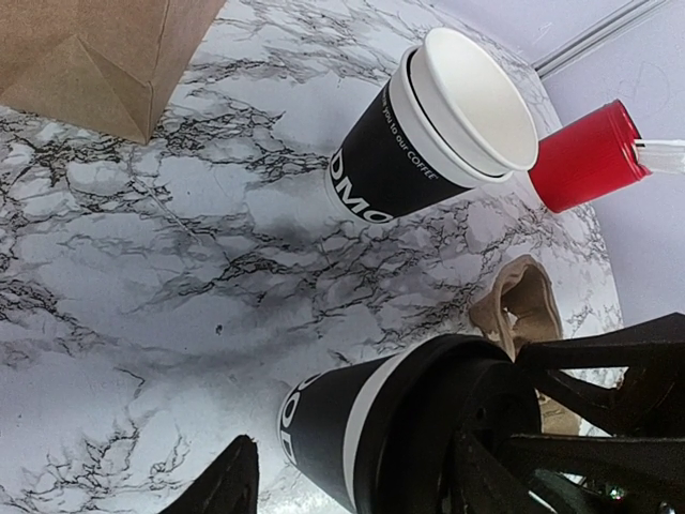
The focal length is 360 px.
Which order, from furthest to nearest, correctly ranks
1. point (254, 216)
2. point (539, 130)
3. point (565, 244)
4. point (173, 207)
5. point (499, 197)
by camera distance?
1. point (539, 130)
2. point (565, 244)
3. point (499, 197)
4. point (254, 216)
5. point (173, 207)

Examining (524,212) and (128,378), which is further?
(524,212)

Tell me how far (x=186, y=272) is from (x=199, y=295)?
15mm

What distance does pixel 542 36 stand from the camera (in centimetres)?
56.3

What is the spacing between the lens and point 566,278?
418mm

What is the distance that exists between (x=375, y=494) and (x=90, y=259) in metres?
0.176

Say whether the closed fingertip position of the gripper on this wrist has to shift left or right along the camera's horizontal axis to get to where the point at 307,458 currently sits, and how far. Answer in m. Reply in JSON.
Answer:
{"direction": "left", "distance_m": 0.018}

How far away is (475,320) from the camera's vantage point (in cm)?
28.8

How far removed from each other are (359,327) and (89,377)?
166 mm

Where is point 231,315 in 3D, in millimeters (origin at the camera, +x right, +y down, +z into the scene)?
(-66, 29, 195)

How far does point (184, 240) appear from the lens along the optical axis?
191 mm

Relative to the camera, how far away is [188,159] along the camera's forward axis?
0.204 metres

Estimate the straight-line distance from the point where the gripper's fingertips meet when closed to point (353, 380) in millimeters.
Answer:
39

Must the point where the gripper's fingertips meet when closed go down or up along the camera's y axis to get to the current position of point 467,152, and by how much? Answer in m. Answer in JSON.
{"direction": "up", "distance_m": 0.105}

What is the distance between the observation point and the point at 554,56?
614 mm

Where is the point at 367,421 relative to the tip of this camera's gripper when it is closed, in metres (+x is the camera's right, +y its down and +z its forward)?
(0.005, -0.006, 0.008)

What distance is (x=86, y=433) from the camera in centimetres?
13.6

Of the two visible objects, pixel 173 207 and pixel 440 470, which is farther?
pixel 173 207

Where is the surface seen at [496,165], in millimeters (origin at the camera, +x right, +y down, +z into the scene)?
(70, -47, 159)

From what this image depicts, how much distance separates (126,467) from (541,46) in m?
0.887

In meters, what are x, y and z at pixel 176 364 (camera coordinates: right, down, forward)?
(-0.091, 0.053, 0.171)

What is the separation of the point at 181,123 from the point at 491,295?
0.248 m

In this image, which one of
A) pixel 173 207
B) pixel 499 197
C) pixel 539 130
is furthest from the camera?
pixel 539 130

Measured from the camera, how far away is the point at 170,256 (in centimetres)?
18.5

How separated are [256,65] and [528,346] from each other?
265 millimetres

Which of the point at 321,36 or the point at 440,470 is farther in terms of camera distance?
the point at 321,36

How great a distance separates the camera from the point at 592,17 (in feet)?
1.626
